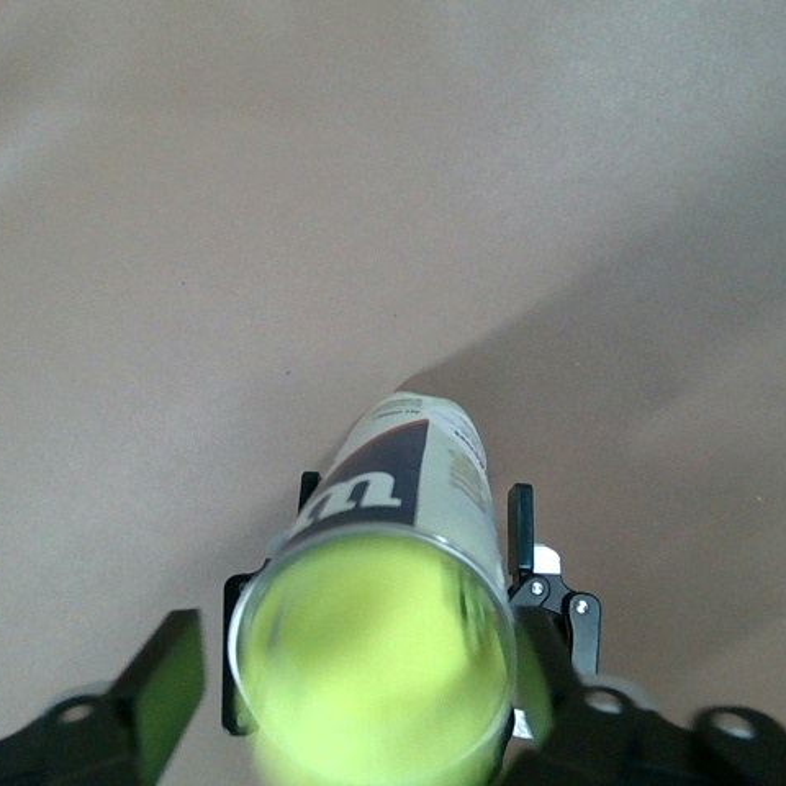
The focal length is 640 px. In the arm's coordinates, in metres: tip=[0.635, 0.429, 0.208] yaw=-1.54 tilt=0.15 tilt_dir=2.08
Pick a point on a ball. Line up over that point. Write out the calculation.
Ball: pixel (372, 657)
Going straight down, the gripper lands at: (358, 626)
Gap right in the image ≈ 0.005 m
Gap up in the image ≈ -0.001 m
Image right, in the arm's axes = (cos(yaw), sin(yaw)) = (cos(-1.54), sin(-1.54)) = (0.031, -1.000)
Image up, in the arm's axes = (-sin(yaw), cos(yaw)) = (1.000, 0.031)
Move = gap right · image right + gap up · image up = 0.005 · (0.031, -1.000) + (-0.001) · (1.000, 0.031) = (-0.001, -0.005) m
New position = tip + move = (0.635, 0.429) + (-0.001, -0.005) = (0.634, 0.424) m
Length of the move = √((-0.001)² + (-0.005)²) = 0.005 m
Lined up before the move (within 0.02 m)? 0.005 < 0.02, so yes
